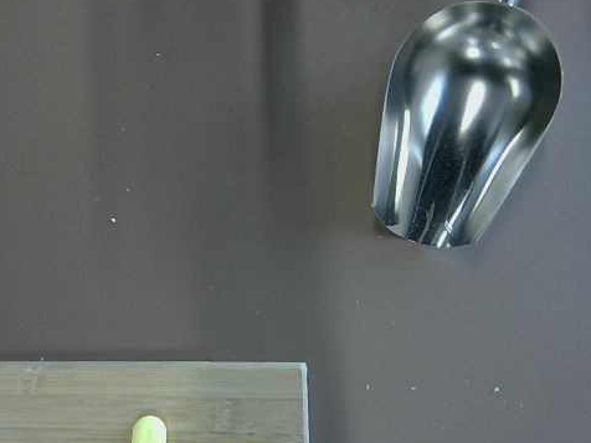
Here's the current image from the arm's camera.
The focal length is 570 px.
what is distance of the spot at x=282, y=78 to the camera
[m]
0.387 metres
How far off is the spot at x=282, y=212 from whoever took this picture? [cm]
38.5 centimetres
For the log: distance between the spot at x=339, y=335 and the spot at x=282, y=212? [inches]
3.5 inches
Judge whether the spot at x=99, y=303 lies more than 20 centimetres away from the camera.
yep
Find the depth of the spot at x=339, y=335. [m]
0.377 metres
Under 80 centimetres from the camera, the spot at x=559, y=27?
yep
